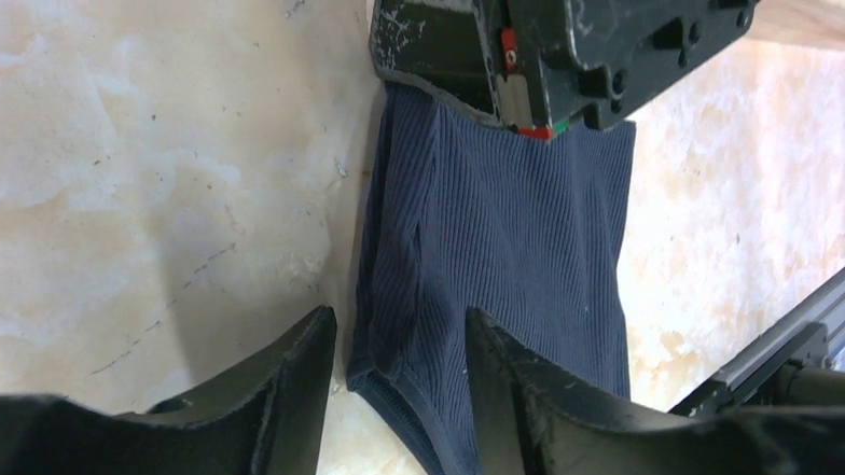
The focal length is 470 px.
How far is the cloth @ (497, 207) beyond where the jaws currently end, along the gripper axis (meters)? Approximately 0.057 m
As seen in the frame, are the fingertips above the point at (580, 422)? Yes
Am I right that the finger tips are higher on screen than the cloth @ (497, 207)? No
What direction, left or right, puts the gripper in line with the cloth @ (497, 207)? Right
